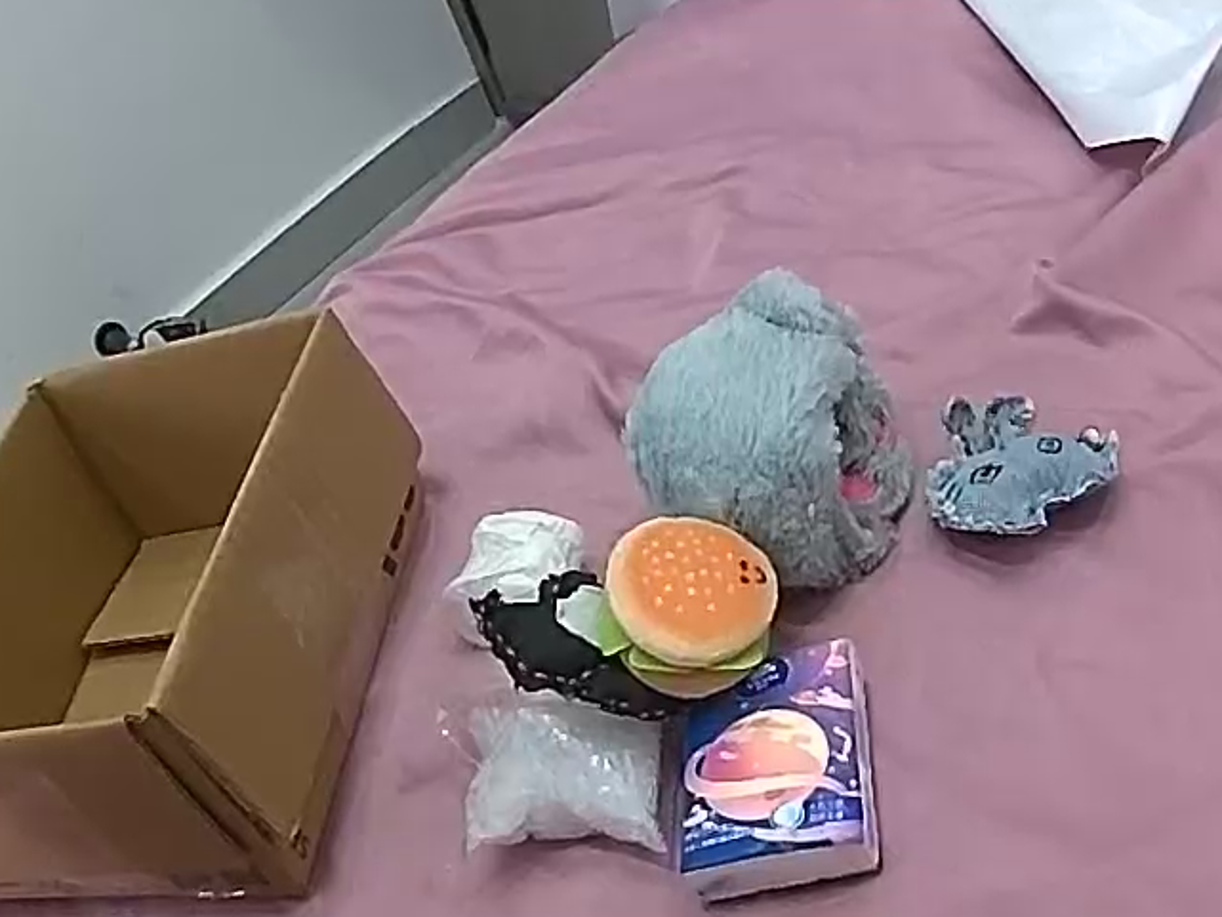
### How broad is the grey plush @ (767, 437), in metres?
0.093 m

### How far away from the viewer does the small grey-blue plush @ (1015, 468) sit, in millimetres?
420 mm

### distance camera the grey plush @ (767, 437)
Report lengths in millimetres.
411 mm

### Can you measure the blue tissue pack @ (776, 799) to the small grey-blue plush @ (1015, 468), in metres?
0.132 m

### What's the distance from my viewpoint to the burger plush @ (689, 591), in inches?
15.4 in

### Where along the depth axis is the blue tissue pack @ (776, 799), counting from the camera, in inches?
14.5 in

